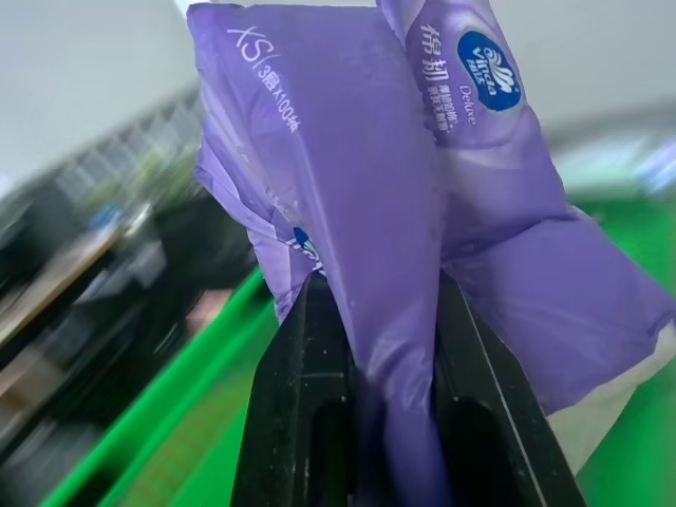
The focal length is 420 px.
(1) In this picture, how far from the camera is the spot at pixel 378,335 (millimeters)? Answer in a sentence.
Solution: The picture puts the spot at pixel 378,335 at a depth of 62 millimeters.
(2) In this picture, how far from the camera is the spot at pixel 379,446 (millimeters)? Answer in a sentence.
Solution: The picture puts the spot at pixel 379,446 at a depth of 62 millimeters.
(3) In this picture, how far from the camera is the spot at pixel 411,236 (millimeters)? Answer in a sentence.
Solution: The picture puts the spot at pixel 411,236 at a depth of 67 millimeters.
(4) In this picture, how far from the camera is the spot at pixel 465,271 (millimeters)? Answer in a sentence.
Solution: The picture puts the spot at pixel 465,271 at a depth of 100 millimeters.
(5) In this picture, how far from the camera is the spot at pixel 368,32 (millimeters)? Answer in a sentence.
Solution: The picture puts the spot at pixel 368,32 at a depth of 84 millimeters.
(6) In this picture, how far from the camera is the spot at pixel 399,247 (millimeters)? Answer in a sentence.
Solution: The picture puts the spot at pixel 399,247 at a depth of 66 millimeters.
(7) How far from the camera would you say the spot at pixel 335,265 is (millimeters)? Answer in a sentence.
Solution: As far as I can tell, the spot at pixel 335,265 is 64 millimeters from the camera.
